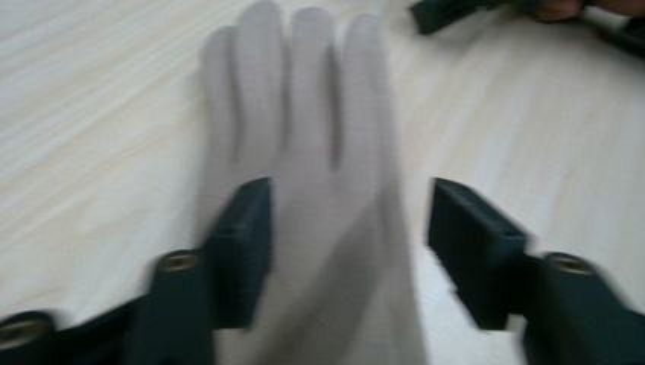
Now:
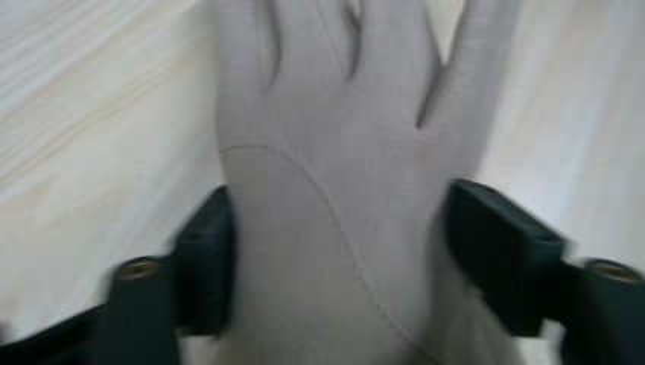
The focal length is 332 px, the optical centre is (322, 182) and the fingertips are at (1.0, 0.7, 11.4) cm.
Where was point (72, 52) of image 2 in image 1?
[108, 103]
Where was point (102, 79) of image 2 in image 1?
[131, 125]
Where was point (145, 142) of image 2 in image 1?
[162, 174]
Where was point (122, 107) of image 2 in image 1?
[146, 147]
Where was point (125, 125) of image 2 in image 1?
[148, 161]
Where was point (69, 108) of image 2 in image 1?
[105, 146]
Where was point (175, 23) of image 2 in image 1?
[184, 85]
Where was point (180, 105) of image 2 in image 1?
[189, 148]
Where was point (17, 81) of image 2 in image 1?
[65, 124]
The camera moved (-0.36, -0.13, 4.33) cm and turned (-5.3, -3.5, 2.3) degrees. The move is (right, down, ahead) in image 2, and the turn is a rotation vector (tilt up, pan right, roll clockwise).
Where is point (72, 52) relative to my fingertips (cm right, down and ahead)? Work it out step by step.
In image 1: (108, 103)
Lens distortion: small
Without the rotation = (108, 103) rotated by (5.3, 3.5, -2.3) degrees = (127, 82)
Disparity in x = 127 - 72 = 55 px
Pixels from centre = 127 - 322 = -195 px
Depth = (focal length * move right - pixels from centre * move ahead) / disparity = (332 * (-0.36) - (-195) * 4.33) / 55 = (-119.52 - (-844.35)) / 55 = 724.83 / 55 = 13.2 cm
Right of the camera: about -10.1 cm
Down from the camera: about -5.3 cm
Offset = (right, down, depth) - fingertips = (-10.1, -5.3, 13.2) - (1.0, 0.7, 11.4) = (-11.1, -6.0, 1.8) cm
Between the fingers? no
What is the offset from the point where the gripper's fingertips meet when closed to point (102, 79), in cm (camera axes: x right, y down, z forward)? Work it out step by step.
In image 1: (131, 125)
Lens distortion: small
Without the rotation = (131, 125) rotated by (5.3, 3.5, -2.3) degrees = (151, 102)
Disparity in x = 151 - 102 = 49 px
Pixels from centre = 151 - 322 = -171 px
Depth = (focal length * move right - pixels from centre * move ahead) / disparity = (332 * (-0.36) - (-171) * 4.33) / 49 = (-119.52 - (-740.43)) / 49 = 620.91 / 49 = 12.7 cm
Right of the camera = (x - centre x) * depth / focal length = (102 - 322) * 12.7 / 332 = -8.4 cm
Down from the camera = (y - centre y) * depth / focal length = (79 - 182) * 12.7 / 332 = -3.9 cm
Offset = (right, down, depth) - fingertips = (-8.4, -3.9, 12.7) - (1.0, 0.7, 11.4) = (-9.4, -4.6, 1.3) cm
Between the fingers? no
